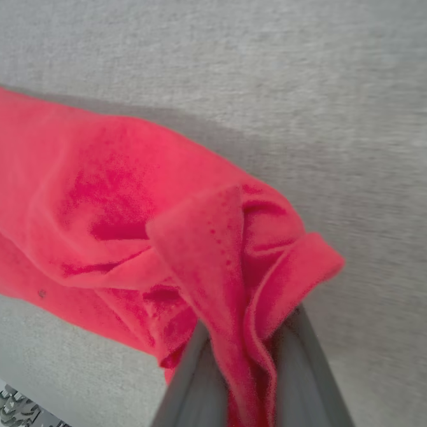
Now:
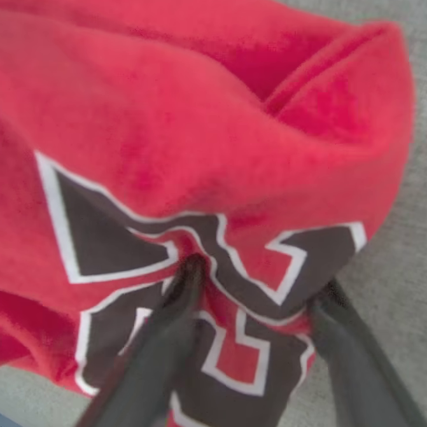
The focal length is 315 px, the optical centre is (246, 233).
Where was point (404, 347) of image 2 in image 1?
[313, 299]
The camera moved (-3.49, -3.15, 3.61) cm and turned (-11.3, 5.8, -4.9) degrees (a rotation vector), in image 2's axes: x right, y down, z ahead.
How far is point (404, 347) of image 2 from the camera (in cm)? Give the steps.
Same point in image 1: (313, 299)
Lens distortion: small
With the camera's turn undone = (313, 299) rotated by (11.3, -5.8, 4.9) degrees = (276, 239)
Parallax in x = 276 − 404 = -128 px
Pixels from centre = 276 − 246 = 30 px
Depth = (focal length × move right − pixels from centre × move ahead) / parallax = (315 × (-3.49) − 30 × 3.61) / (-128) = (-1099.35 − 108.3) / (-128) = -1207.65 / (-128) = 9.4 cm
